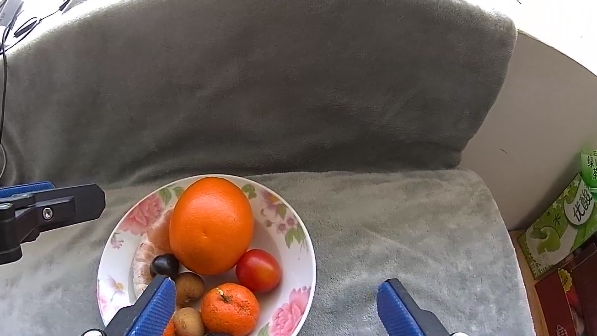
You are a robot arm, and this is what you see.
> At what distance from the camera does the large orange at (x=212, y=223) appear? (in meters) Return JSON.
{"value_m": 0.190}
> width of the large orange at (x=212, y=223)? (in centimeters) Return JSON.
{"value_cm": 6.3}
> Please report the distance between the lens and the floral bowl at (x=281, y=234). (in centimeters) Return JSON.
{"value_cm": 22.8}
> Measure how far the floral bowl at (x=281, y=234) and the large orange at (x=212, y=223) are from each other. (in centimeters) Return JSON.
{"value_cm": 6.2}
